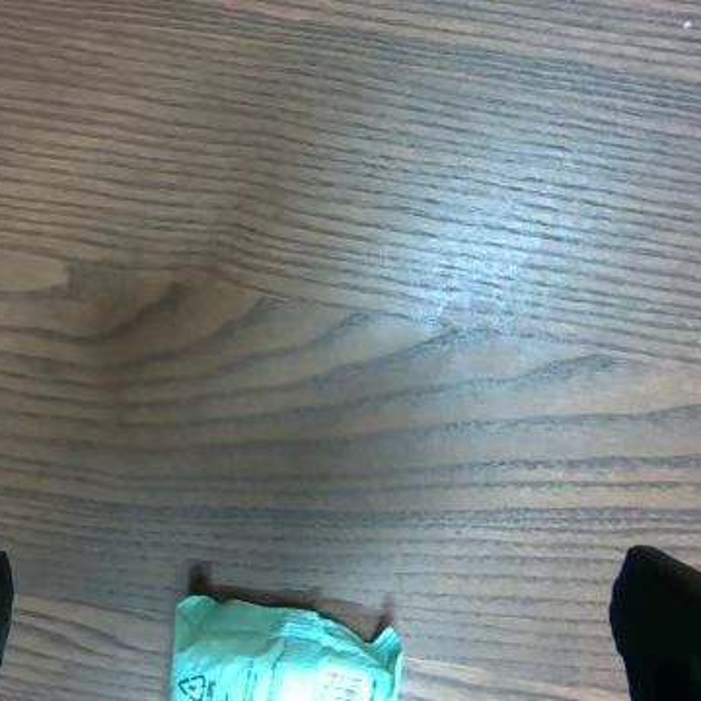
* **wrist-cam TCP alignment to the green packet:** 1.4 centimetres to the left; 11.0 centimetres down.
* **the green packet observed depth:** 20.9 centimetres.
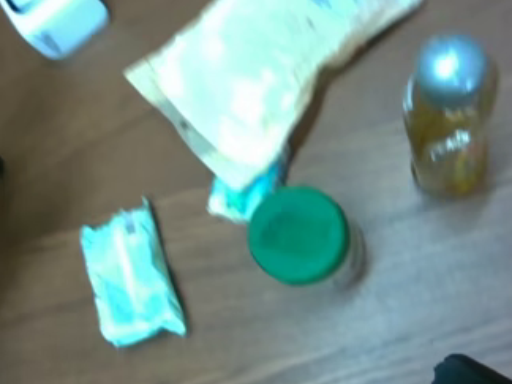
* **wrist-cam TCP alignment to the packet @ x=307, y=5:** 9.6 centimetres to the right; 3.5 centimetres up.
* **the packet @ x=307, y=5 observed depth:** 42.3 centimetres.
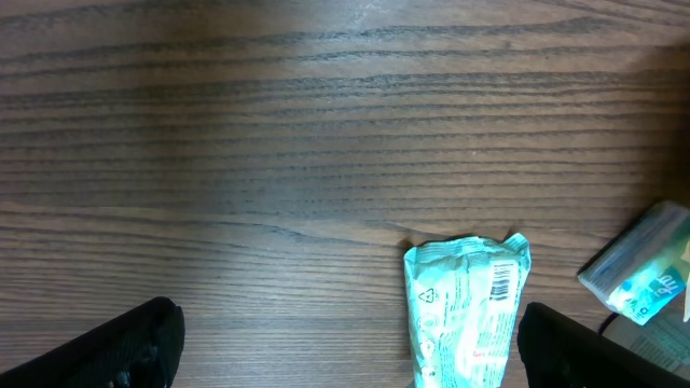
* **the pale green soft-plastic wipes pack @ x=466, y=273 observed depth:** 20.0 centimetres.
